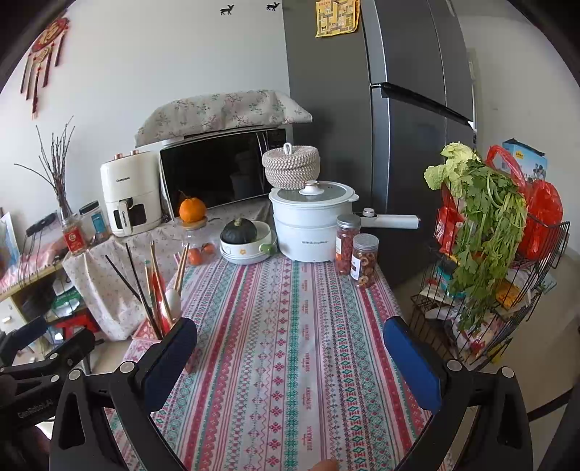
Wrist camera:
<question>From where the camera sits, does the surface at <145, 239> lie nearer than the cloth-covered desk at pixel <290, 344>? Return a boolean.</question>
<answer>False</answer>
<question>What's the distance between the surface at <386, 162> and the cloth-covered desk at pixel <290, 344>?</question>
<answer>That's roughly 567 mm.</answer>
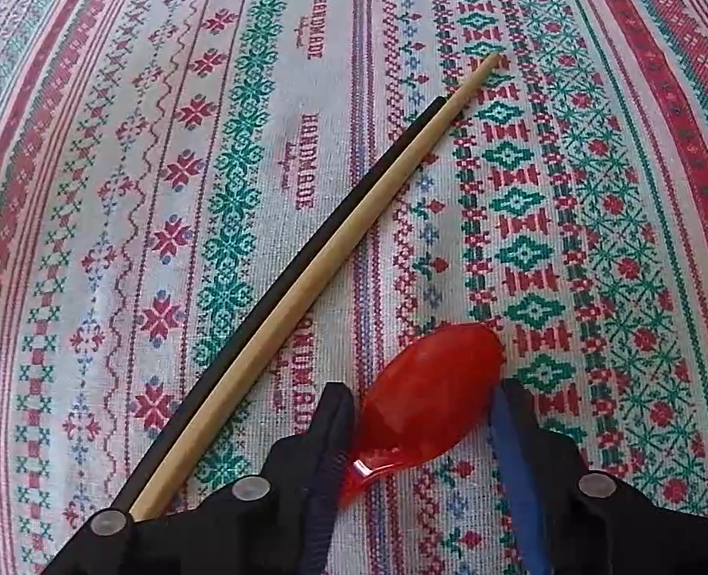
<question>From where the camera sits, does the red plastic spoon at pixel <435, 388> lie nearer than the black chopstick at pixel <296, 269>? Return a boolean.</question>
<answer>True</answer>
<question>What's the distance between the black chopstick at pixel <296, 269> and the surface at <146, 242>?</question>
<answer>That's roughly 60 mm.</answer>
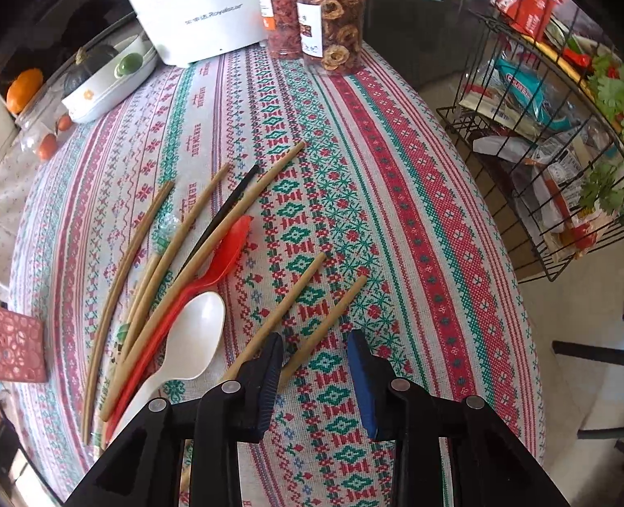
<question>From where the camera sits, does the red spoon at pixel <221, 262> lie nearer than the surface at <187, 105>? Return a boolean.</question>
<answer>True</answer>
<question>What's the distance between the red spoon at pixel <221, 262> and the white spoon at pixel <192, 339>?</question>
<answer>That's roughly 45 mm.</answer>
